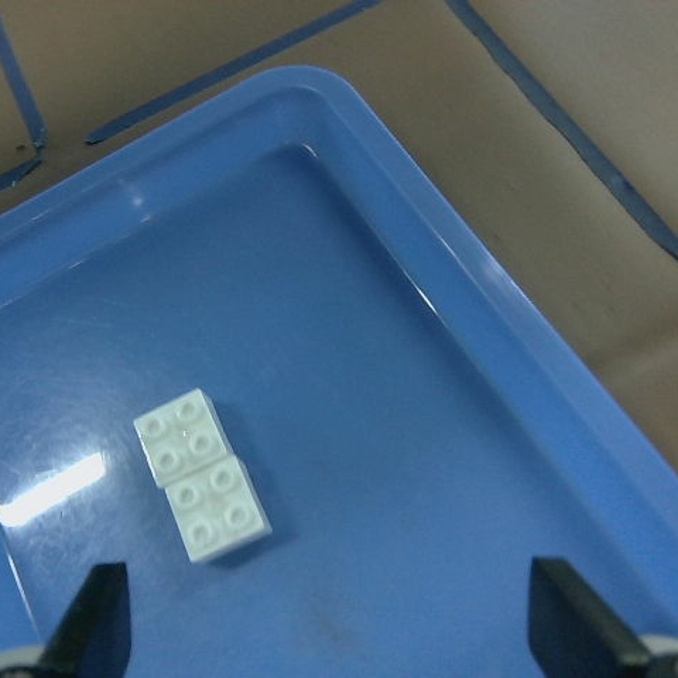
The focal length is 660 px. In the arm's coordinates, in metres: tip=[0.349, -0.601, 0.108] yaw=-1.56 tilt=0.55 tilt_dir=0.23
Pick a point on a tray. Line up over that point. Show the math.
Tray: at (263, 257)
Spot straight below the gripper: (346, 597)
Gap right in the image ≈ -0.031 m
Gap up in the image ≈ 0.154 m
Image right, in the arm's axes = (cos(yaw), sin(yaw)) = (cos(-1.56), sin(-1.56)) = (0.011, -1.000)
Image up, in the arm's axes = (-sin(yaw), cos(yaw)) = (1.000, 0.011)
Move = gap right * image right + gap up * image up = -0.031 * (0.011, -1.000) + 0.154 * (1.000, 0.011) = (0.154, 0.033) m
New position = tip + move = (0.349, -0.601) + (0.154, 0.033) = (0.503, -0.568) m
Distance to move = sqrt(0.154^2 + 0.033^2) = 0.157 m
Already lined up (within 0.02 m)? 0.157 >= 0.02, so no
